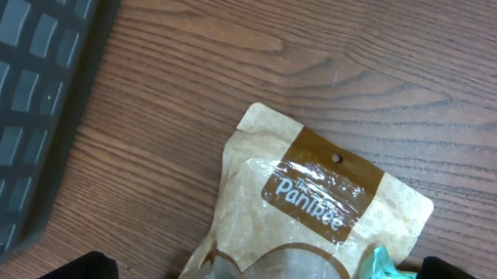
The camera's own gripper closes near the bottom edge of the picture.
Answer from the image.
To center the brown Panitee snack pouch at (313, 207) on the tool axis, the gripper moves 0.036 m to the right and 0.057 m down.
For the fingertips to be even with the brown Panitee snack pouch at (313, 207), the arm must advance 0.116 m.
